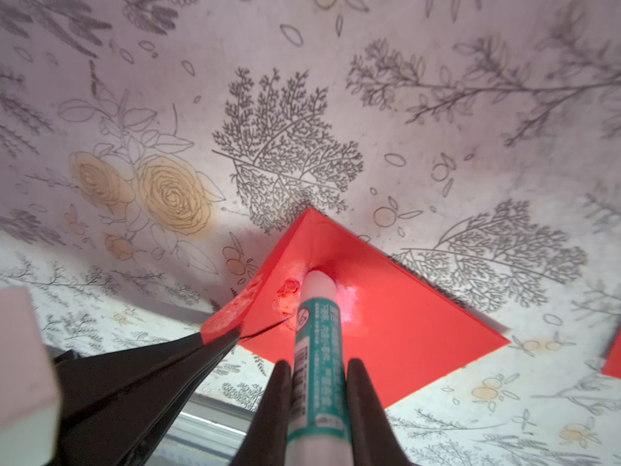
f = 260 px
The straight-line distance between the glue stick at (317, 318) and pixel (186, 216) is 8.9 centimeters.
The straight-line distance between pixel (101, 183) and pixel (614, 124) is 20.8 centimeters.
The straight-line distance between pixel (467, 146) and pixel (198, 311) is 17.5 centimeters.
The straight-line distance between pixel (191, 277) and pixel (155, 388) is 6.0 centimeters.
